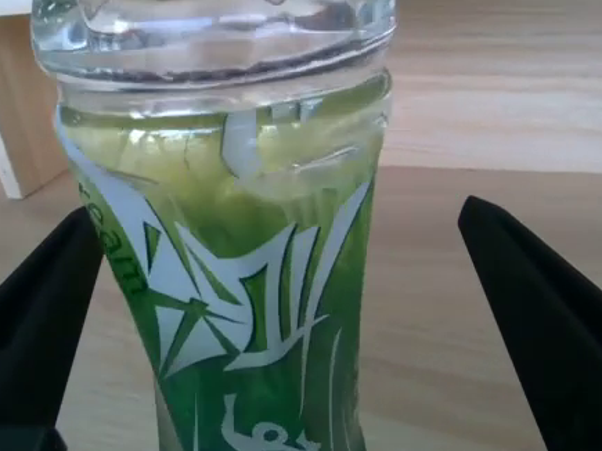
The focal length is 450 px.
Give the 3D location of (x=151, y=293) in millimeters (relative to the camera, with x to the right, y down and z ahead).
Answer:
(-29, 13, 86)

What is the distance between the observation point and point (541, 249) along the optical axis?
0.10 m

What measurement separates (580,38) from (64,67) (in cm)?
39.4

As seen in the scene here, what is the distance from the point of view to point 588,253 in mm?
322

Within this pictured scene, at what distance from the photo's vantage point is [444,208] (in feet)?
1.22

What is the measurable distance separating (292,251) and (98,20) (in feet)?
0.16

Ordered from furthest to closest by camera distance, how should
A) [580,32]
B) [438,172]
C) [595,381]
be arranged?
[438,172], [580,32], [595,381]

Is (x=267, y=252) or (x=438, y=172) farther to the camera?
(x=438, y=172)

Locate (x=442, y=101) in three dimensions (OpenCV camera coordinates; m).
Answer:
(0.118, -0.105, 0.400)

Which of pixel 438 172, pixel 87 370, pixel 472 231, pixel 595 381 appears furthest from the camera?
pixel 438 172

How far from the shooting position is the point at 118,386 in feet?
0.71

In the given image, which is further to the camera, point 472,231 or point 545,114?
point 545,114

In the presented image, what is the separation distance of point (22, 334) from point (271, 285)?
0.04 m

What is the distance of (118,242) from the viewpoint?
0.263 feet

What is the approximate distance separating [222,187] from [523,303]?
0.07 metres

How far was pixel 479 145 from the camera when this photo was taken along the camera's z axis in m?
0.41

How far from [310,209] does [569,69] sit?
375mm

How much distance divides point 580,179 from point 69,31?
43.6cm

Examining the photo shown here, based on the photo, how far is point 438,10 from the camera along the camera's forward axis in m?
0.36

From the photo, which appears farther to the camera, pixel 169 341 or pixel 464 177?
pixel 464 177

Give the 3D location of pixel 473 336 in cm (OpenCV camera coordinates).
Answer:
(9.2, 6.0, 25.2)

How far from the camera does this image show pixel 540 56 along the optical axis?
1.209 ft

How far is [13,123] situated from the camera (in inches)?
15.81
